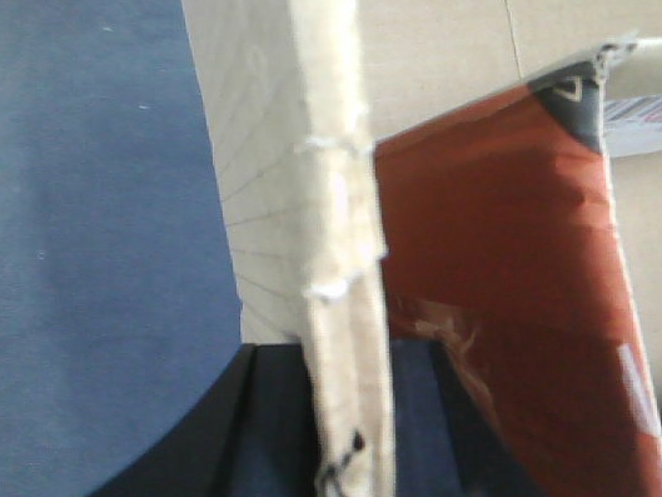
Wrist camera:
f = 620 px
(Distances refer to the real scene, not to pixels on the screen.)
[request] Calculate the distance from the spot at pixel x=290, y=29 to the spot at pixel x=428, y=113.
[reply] roughly 214 mm
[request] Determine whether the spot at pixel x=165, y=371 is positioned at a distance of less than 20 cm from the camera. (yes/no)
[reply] no
